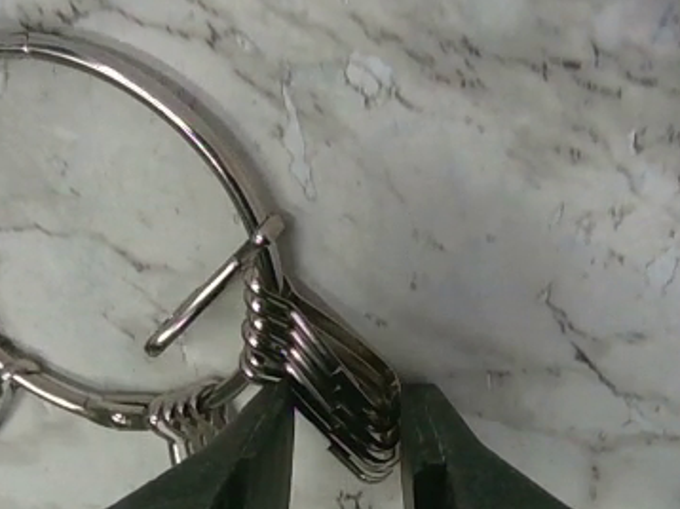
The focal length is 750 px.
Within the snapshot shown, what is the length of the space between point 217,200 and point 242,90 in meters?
0.022

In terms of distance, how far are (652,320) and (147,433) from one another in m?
0.115

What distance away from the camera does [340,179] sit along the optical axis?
130 millimetres

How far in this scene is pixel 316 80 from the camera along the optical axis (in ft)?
0.401

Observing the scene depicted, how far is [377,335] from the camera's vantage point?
0.474ft

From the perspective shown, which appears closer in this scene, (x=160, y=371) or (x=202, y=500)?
(x=202, y=500)

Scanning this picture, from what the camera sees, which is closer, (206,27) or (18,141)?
(206,27)

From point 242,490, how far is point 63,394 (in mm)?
97

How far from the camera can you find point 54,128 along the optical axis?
13.9 centimetres

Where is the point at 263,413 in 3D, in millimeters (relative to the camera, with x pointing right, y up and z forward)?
(-12, -26, 122)

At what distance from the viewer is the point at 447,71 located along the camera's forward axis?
0.116m

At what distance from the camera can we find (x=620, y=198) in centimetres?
11.9

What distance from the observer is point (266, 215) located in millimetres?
136

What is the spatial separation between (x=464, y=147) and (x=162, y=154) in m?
0.054

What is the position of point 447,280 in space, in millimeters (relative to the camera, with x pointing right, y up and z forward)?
(19, -5, 134)

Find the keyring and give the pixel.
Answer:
(27,38)

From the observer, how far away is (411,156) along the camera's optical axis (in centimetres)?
12.4
